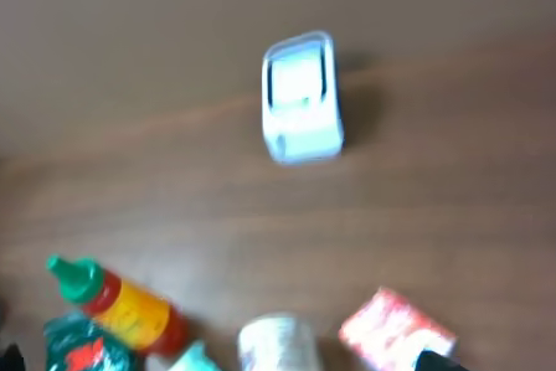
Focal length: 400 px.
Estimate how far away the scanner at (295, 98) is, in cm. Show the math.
Actual size: about 9.1 cm
Endpoints: (262, 102), (337, 94)
Apparent size = sqrt((337 - 262)^2 + (102 - 94)^2) = 75 px
Distance = focal length * actual size / apparent size = 400 * 9.1 / 75 = 48.5 cm
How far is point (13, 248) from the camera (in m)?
0.706
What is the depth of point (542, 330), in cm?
30.7
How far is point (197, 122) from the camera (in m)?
0.660
